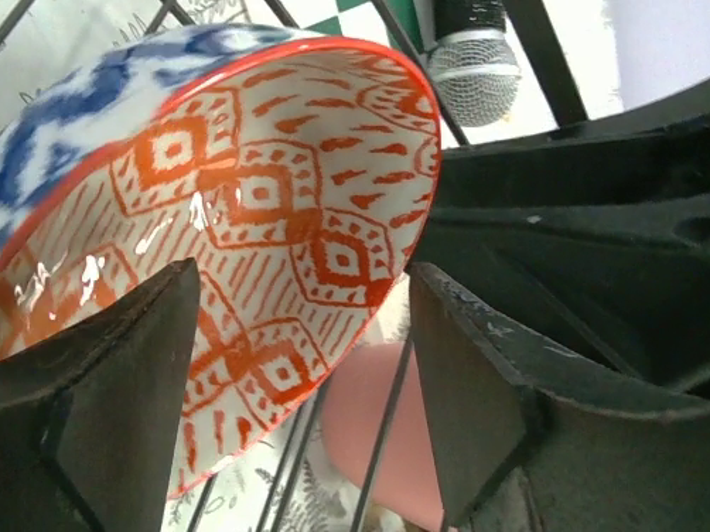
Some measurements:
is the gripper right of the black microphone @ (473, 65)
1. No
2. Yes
1
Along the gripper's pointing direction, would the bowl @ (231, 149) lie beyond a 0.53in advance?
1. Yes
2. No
1
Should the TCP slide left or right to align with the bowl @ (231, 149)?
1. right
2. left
2
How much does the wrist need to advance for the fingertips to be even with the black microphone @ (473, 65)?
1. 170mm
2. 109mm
1
